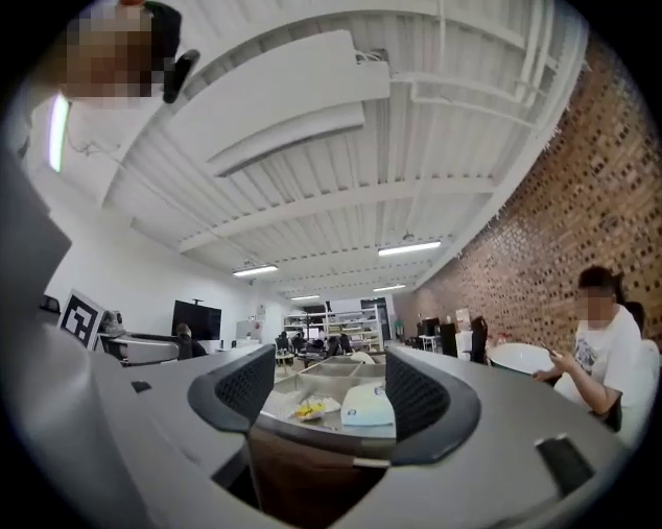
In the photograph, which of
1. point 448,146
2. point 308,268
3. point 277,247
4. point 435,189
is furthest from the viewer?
point 308,268

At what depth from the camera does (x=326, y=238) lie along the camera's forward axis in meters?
3.110

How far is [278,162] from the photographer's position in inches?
60.58

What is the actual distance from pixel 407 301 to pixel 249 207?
17.343ft

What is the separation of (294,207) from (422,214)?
216.1 cm

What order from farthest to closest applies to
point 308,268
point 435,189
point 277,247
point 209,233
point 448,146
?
point 308,268 → point 277,247 → point 209,233 → point 435,189 → point 448,146

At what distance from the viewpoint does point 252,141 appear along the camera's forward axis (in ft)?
3.381

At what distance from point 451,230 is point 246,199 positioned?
3970 mm

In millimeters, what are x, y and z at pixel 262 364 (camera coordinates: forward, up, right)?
(89, -66, -45)

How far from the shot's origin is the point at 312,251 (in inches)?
142.58

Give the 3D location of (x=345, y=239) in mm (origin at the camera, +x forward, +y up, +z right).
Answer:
(3199, 514, 289)

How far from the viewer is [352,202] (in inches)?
78.70

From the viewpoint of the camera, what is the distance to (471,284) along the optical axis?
2510 millimetres

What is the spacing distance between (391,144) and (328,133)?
81.1cm

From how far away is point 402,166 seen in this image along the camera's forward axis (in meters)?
1.660

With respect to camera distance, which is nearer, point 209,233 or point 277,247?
point 209,233

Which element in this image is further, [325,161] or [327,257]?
[327,257]

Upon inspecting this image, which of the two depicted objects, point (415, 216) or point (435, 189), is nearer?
point (435, 189)

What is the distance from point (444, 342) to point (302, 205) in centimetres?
417.4

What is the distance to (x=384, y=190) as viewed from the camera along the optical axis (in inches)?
75.43

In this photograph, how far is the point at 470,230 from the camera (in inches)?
95.27

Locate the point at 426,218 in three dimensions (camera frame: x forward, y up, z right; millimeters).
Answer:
(2607, 858, 1767)

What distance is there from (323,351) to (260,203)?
2603mm
